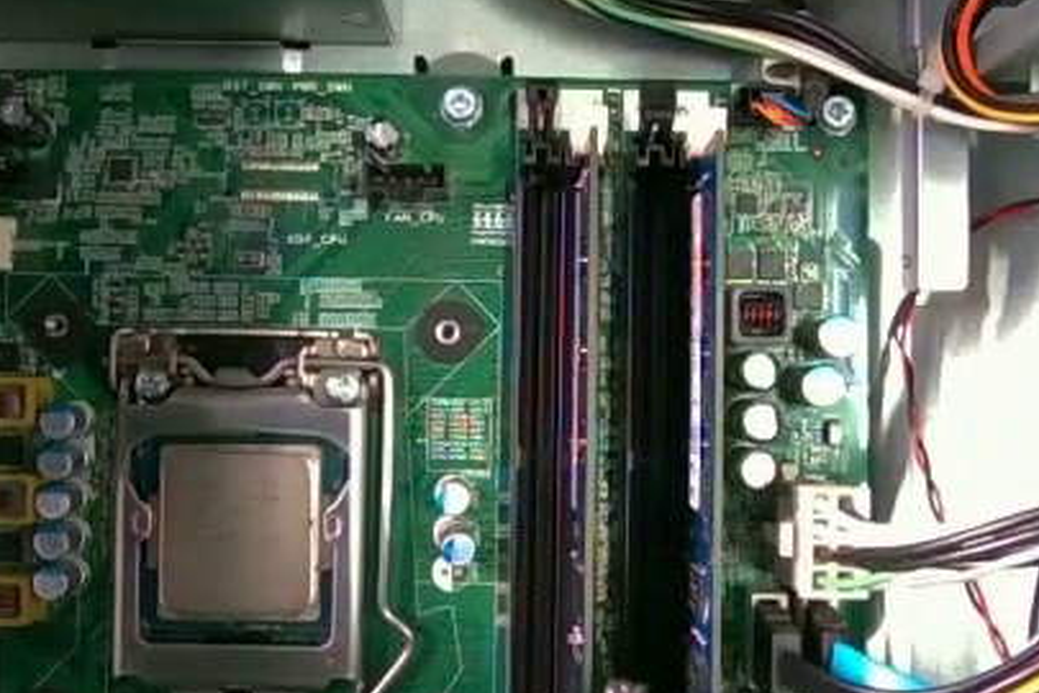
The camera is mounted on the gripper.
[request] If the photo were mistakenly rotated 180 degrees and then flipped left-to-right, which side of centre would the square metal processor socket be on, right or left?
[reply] Left
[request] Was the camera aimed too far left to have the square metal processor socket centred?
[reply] No
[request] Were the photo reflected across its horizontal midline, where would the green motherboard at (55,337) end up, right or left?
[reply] Left
